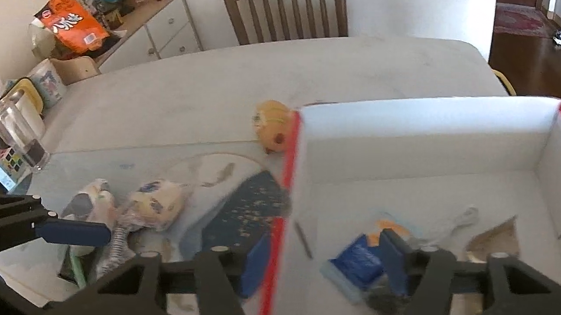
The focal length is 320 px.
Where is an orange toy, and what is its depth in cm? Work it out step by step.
Pixel: (273, 117)
Opposite edges: (267, 153), (275, 101)
Span in pixels = √((275 - 267)² + (153 - 101)²) = 53 px
Actual span ≈ 7.1 cm
Depth = focal length · actual span / span in pixels = 320 · 7.1 / 53 = 42.9 cm
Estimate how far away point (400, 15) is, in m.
1.179
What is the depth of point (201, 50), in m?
1.358
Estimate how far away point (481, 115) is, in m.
0.294
